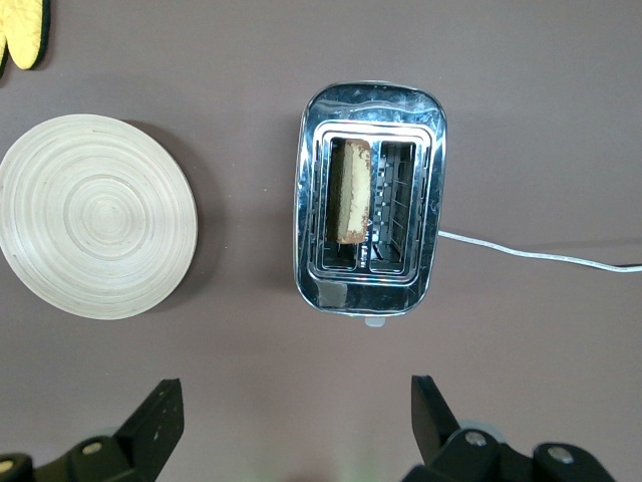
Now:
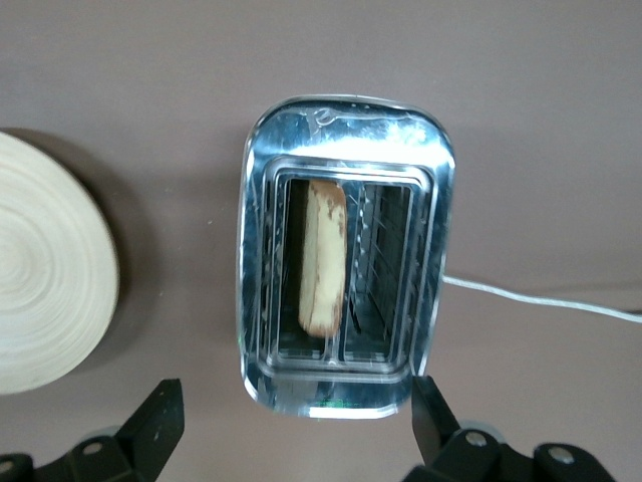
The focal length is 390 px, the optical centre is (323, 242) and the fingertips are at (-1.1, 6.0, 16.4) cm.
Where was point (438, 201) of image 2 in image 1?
[436, 152]
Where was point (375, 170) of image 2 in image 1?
[391, 131]
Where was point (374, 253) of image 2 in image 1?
[393, 205]
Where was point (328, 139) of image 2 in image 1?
[359, 109]
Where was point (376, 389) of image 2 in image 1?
[394, 294]
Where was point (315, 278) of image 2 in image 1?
[350, 198]
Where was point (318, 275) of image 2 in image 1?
[352, 195]
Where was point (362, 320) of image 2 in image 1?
[383, 254]
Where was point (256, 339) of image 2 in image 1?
[307, 252]
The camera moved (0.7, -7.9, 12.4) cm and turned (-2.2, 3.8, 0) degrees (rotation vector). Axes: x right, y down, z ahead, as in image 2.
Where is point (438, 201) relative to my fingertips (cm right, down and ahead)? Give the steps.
Match in image 1: (436, 152)
Lens distortion: small
Corrected for the turn = (436, 152) rotated by (2.2, -3.8, 0) degrees = (409, 138)
Parallax in y = 138 - 201 = -63 px
Pixels from centre = 138 - 242 = -104 px
Depth = (focal length * move down - pixels from centre * move ahead) / parallax = (390 * (-7.9) - (-104) * 12.4) / (-63) = (-3081 - (-1289.6)) / (-63) = -1791.4 / (-63) = 28.4 cm
Right of the camera = (x - centre x) * depth / focal length = (438 - 323) * 28.4 / 390 = 8.4 cm
Down from the camera = (y - centre y) * depth / focal length = (201 - 242) * 28.4 / 390 = -3.0 cm
From the fingertips = (right, down, depth) - fingertips = (8.4, -3.0, 28.4) - (-1.1, 6.0, 16.4) = (9.5, -9.0, 12.0) cm
Between the fingers? no
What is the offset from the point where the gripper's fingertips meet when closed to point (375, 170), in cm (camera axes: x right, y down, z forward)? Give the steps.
Match in image 1: (391, 131)
Lens distortion: small
Corrected for the turn = (391, 131) rotated by (2.2, -3.8, 0) degrees = (365, 116)
Parallax in y = 116 - 170 = -54 px
Pixels from centre = 116 - 242 = -126 px
Depth = (focal length * move down - pixels from centre * move ahead) / parallax = (390 * (-7.9) - (-126) * 12.4) / (-54) = (-3081 - (-1562.4)) / (-54) = -1518.6 / (-54) = 28.1 cm
Right of the camera = (x - centre x) * depth / focal length = (375 - 323) * 28.1 / 390 = 3.7 cm
Down from the camera = (y - centre y) * depth / focal length = (170 - 242) * 28.1 / 390 = -5.2 cm
From the fingertips = (right, down, depth) - fingertips = (3.7, -5.2, 28.1) - (-1.1, 6.0, 16.4) = (4.8, -11.2, 11.7) cm
Between the fingers? no
